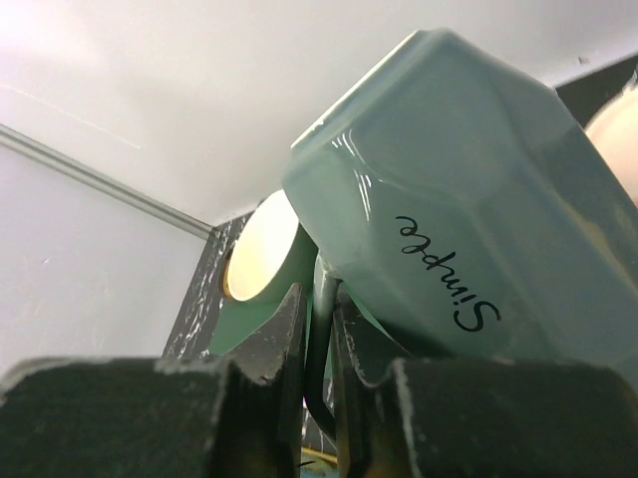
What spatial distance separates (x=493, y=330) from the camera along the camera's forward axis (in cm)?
9.4

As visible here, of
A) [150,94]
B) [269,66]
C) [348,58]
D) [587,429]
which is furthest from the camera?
[150,94]

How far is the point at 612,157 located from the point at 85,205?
90.0 cm

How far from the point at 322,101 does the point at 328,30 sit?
0.098 m

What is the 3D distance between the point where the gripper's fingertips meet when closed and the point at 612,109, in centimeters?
18.3

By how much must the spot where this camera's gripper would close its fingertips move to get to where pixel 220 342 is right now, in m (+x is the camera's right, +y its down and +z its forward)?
(-0.166, 0.143, 0.492)

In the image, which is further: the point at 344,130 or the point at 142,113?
the point at 142,113

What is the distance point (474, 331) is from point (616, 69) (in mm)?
333

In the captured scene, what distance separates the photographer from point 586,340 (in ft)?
0.303

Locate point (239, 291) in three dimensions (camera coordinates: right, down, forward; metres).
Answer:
(-0.107, 0.062, 0.502)

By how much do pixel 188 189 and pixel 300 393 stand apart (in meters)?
0.764

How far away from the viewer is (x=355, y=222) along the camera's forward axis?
0.092 m

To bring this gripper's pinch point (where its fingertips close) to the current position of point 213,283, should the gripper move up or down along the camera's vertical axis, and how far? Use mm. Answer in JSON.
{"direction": "down", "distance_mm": 61}

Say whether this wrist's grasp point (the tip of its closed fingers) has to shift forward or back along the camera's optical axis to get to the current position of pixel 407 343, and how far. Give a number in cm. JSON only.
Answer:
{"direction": "back", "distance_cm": 4.4}

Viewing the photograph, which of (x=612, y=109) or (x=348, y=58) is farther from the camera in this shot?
(x=348, y=58)

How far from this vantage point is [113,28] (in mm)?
447

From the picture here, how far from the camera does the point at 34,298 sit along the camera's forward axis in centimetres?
74.3

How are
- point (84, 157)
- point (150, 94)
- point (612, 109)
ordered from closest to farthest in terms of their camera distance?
point (612, 109) → point (150, 94) → point (84, 157)

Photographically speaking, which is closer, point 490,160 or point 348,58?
point 490,160

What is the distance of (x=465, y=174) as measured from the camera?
0.084 metres

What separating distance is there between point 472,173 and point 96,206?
0.909 m

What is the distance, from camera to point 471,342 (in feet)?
0.319

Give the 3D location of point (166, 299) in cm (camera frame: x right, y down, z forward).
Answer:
(-35.8, 12.9, 89.3)

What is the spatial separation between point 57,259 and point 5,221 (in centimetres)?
11.0

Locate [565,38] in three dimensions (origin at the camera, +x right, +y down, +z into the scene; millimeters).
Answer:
(205, -173, 326)

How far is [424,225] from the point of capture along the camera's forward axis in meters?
0.088

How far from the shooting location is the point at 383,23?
0.357 m
